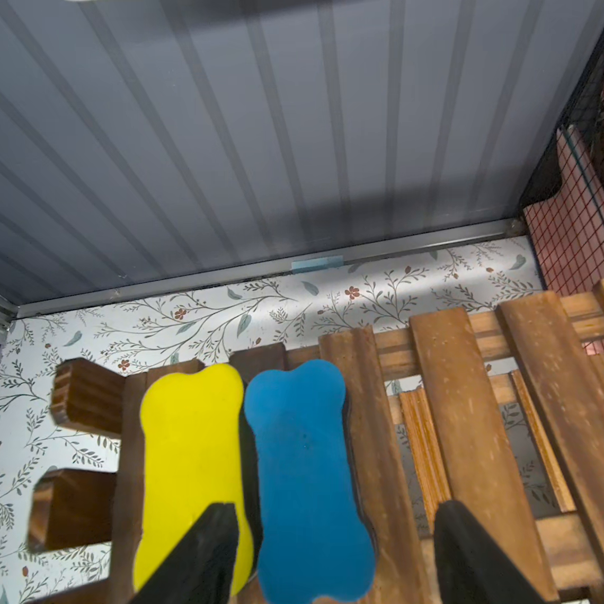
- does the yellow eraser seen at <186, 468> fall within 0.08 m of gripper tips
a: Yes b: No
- a
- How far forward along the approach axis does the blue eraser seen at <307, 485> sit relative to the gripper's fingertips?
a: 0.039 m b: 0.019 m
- b
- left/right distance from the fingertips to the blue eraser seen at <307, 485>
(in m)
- 0.007 m left
